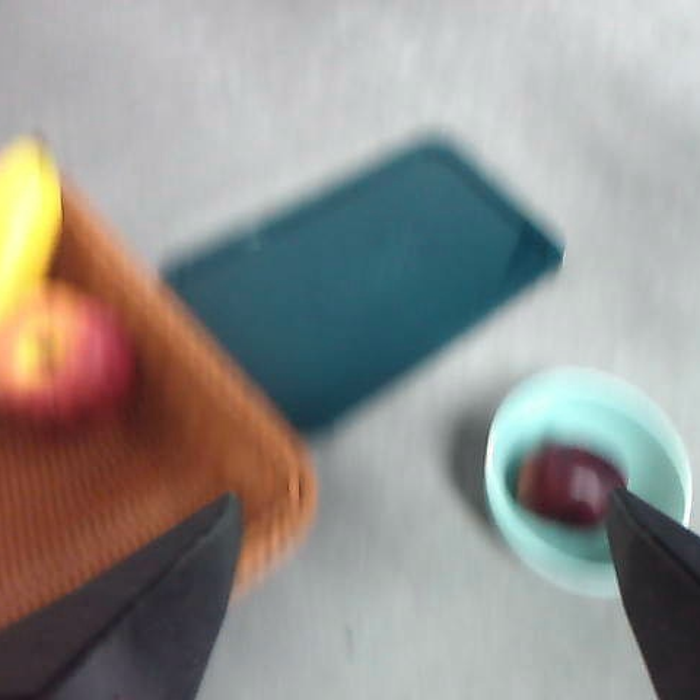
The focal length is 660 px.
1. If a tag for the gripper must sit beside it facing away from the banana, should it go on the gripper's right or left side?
right
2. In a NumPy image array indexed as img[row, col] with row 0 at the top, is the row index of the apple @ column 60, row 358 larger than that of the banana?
yes
